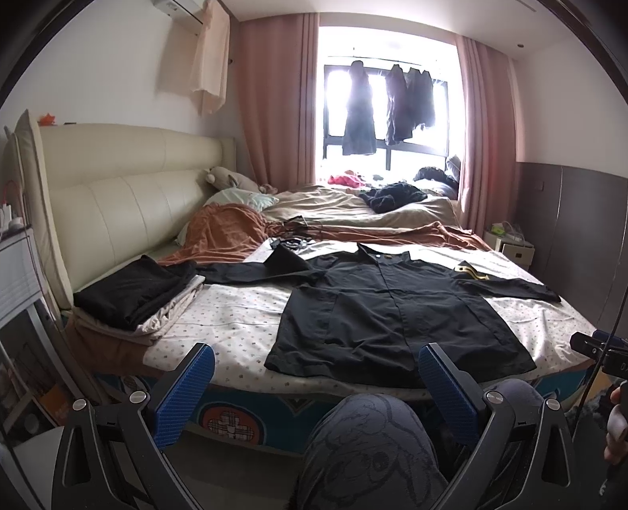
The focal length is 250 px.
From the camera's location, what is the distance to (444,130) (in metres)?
2.407

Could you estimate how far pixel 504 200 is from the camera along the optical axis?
5.369 feet

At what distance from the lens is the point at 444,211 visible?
4.781 feet

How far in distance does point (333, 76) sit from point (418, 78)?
1092 millimetres

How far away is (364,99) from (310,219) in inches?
59.60

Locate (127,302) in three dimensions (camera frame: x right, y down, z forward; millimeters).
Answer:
(-393, 91, 398)

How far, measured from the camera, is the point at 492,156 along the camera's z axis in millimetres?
1525

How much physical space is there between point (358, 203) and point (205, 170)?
3.651 ft

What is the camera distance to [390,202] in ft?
4.834

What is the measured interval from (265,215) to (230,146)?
2.985 feet

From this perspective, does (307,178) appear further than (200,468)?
Yes

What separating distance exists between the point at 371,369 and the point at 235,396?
0.889 ft

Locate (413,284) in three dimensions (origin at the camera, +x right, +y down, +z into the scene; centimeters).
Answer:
(30.1, 8.6, 69.2)

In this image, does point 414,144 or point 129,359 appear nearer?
point 129,359

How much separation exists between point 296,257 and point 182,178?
3.232ft

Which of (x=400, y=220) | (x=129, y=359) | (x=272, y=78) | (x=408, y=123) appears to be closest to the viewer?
(x=129, y=359)

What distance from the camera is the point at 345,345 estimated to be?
432mm

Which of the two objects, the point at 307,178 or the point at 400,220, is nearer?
the point at 400,220

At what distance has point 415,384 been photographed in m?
0.342

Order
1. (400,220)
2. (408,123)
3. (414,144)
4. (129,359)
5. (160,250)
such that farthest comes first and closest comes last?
(414,144), (408,123), (400,220), (160,250), (129,359)

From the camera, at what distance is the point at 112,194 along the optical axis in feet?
2.379

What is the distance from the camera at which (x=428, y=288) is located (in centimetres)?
66.6

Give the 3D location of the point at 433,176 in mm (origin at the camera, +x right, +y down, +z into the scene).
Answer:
(1139, -772, 2066)
